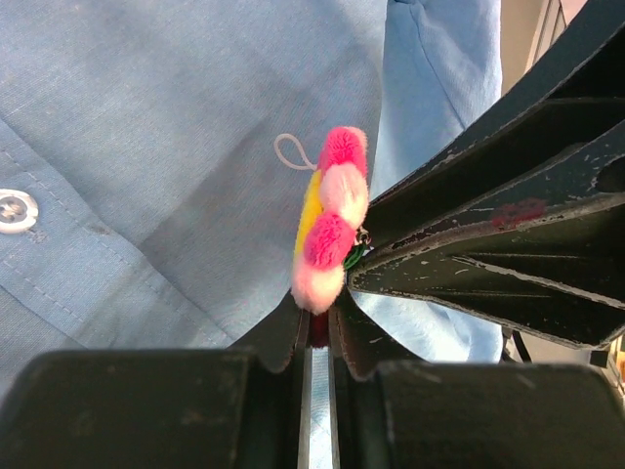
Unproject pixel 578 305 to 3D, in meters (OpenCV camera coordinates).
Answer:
(0.082, 0.022, 0.118)

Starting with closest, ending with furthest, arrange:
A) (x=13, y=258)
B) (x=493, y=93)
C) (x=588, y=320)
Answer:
(x=13, y=258)
(x=588, y=320)
(x=493, y=93)

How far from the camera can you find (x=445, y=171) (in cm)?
11.7

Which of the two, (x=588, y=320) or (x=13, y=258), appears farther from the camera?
(x=588, y=320)

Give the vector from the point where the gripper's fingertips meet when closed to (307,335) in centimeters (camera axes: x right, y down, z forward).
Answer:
(-0.3, 0.4, -6.0)

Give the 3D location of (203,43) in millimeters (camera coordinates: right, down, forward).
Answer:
(-39, -65, 129)

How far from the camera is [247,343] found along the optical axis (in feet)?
0.27

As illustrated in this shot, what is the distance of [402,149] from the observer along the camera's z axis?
202 millimetres

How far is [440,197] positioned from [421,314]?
0.08 meters

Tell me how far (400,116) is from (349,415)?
176mm

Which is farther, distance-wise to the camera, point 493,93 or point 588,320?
point 493,93

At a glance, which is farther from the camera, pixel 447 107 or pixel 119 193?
pixel 447 107

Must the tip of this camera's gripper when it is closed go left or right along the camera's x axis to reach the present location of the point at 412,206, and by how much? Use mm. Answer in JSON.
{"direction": "right", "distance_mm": 31}

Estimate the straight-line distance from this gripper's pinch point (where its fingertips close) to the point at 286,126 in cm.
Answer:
6.5

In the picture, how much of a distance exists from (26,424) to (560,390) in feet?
0.14

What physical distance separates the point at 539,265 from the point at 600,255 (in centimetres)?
1.7

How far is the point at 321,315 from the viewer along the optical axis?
102 mm

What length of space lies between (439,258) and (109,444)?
97 mm

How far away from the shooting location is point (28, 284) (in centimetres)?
9.7

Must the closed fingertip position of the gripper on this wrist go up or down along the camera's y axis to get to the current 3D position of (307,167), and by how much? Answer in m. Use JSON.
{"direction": "up", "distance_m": 0.048}

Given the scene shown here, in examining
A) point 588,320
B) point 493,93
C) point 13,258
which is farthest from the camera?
point 493,93

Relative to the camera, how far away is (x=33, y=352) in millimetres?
99

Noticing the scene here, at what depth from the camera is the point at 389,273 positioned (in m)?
0.12

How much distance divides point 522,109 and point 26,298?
14.1cm

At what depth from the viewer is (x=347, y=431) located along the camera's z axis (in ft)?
0.18

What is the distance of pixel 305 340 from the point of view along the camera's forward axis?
8.6 centimetres

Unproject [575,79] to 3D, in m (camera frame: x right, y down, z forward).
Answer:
(0.066, -0.039, 0.096)
